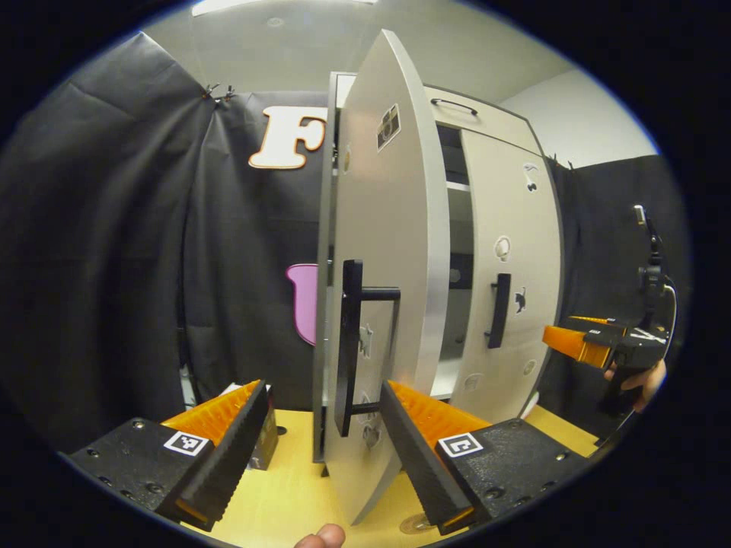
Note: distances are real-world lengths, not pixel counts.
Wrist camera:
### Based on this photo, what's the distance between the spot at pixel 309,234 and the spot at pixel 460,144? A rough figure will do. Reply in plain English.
About 476 mm, straight-line.

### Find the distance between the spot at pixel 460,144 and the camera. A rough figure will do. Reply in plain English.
Around 461 mm.

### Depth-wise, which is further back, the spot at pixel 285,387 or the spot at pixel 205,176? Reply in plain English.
The farther one is the spot at pixel 285,387.

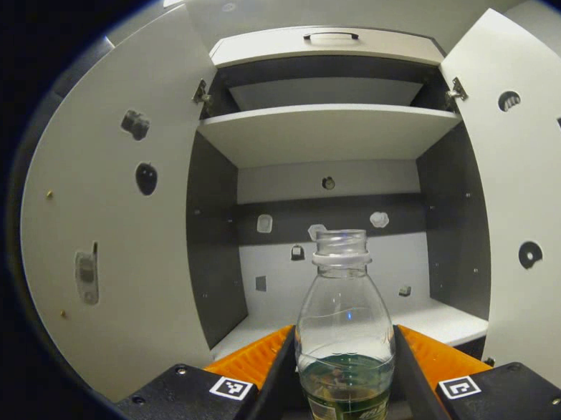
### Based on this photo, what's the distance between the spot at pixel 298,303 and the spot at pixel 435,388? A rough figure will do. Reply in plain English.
About 496 mm, straight-line.

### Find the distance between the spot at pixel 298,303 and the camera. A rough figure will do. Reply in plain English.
Around 518 mm.

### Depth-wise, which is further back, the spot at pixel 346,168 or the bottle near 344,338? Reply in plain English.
The farther one is the spot at pixel 346,168.

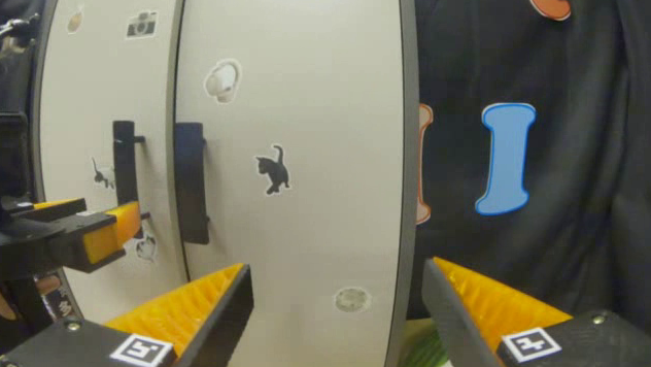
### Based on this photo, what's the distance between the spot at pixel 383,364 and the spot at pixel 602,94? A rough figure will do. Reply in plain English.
About 830 mm, straight-line.

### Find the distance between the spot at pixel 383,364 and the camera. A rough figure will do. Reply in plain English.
Around 393 mm.

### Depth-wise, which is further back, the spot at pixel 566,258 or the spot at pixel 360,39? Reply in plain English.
The farther one is the spot at pixel 566,258.

